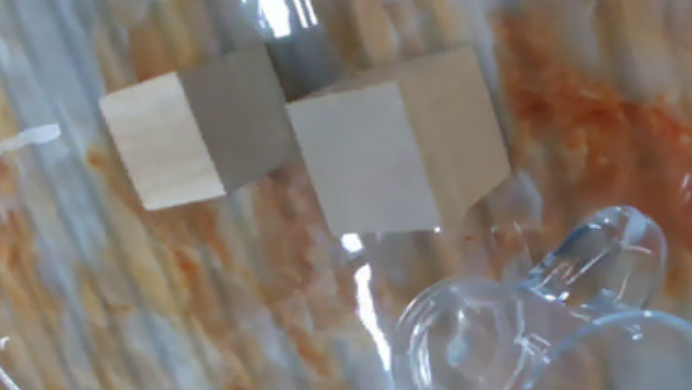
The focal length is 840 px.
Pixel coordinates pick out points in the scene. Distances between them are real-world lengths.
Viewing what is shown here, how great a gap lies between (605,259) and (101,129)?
31.7cm

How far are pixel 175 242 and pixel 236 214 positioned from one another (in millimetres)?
62

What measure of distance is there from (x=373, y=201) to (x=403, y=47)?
0.261ft

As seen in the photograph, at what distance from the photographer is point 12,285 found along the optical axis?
658 millimetres

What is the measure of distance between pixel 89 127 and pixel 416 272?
0.769 feet

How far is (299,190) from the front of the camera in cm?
44.6

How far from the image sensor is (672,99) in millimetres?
313

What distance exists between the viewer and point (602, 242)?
1.153 ft

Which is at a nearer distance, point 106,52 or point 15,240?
point 106,52

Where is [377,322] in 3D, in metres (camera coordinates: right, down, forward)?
(0.017, 0.068, 0.448)

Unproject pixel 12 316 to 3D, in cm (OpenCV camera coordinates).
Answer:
(-25.9, 9.5, 67.8)

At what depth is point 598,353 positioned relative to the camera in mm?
372

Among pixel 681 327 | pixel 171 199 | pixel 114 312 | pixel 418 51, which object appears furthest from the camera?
pixel 114 312

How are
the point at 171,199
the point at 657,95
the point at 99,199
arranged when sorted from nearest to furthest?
the point at 657,95, the point at 171,199, the point at 99,199

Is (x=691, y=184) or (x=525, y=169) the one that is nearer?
(x=691, y=184)

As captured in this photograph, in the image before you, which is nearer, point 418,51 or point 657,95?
point 657,95

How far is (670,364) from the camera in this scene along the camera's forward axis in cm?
35.3

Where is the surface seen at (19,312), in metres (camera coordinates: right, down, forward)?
(-0.250, 0.091, 0.667)

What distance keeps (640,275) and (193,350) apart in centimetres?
31.3

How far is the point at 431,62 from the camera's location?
1.098ft

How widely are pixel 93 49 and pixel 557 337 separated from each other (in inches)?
12.14

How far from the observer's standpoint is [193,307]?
53.8 centimetres

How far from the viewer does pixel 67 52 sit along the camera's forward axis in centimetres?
51.4
